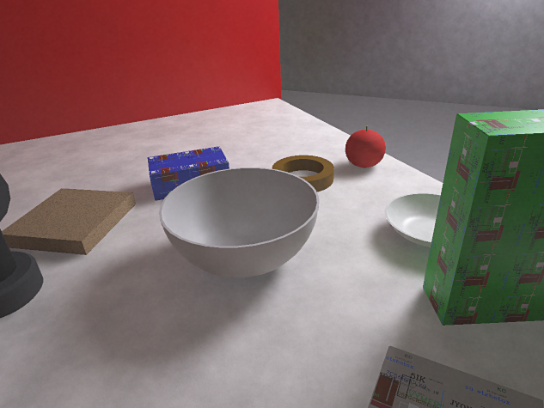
Operator: Using depth, how far is the box @ (183, 168) from the bowl @ (240, 220) in meters? Tell me briefly.
Robot: Somewhere around 0.159 m.
Operator: From the camera, how far is the box @ (183, 168) in meters? Tell me briefly.
Robot: Maybe 0.669 m.
Operator: Who is nearer to the camera, the point at (204, 197) or the point at (500, 250)? Answer in a sentence.
Robot: The point at (500, 250) is nearer the lens.
Operator: Please verify whether the lens is less than 0.41 m from the bowl @ (240, 220).
Robot: No
Operator: What's the distance from my viewpoint to the point at (199, 258) in meters? Answer in a sentence.
Robot: I'd say 0.431 m.
Operator: From where the camera is, is the point at (101, 369) the more distant one compared to the point at (483, 131)?
Robot: Yes
